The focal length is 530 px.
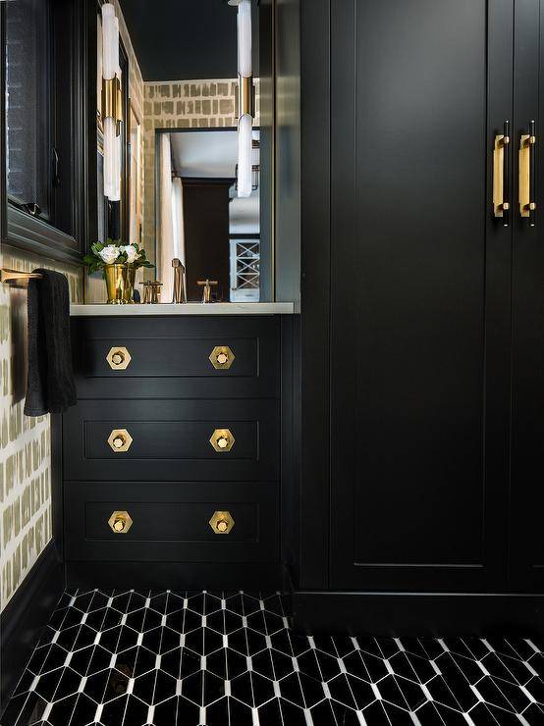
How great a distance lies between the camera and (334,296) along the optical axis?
4.79 feet

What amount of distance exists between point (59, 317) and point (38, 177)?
0.62 meters

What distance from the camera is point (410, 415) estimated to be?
148cm

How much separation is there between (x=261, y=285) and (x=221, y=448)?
2.28 feet

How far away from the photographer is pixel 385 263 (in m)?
1.45

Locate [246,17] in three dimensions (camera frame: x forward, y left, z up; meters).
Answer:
(1.96, 0.09, 1.29)

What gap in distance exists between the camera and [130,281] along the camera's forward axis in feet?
6.72

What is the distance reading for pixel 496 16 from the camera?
1.40 meters

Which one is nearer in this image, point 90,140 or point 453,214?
point 453,214

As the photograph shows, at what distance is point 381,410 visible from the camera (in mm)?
1478

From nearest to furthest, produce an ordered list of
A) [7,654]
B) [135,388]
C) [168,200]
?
[7,654] → [135,388] → [168,200]

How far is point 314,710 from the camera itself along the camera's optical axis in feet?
3.90

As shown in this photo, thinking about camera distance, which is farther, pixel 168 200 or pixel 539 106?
pixel 168 200

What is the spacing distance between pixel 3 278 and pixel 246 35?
1333mm

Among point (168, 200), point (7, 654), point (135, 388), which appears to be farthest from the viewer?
point (168, 200)

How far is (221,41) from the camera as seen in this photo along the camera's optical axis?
2.08m

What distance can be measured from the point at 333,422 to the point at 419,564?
1.57ft

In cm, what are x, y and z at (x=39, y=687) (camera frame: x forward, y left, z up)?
(126, 56, -78)

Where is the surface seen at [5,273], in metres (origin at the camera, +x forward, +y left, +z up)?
(1.28, 0.65, 0.22)

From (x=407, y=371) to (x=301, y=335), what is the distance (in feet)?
1.02

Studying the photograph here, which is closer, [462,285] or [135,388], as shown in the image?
[462,285]

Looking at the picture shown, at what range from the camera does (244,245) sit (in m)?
2.08

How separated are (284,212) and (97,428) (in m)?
0.96
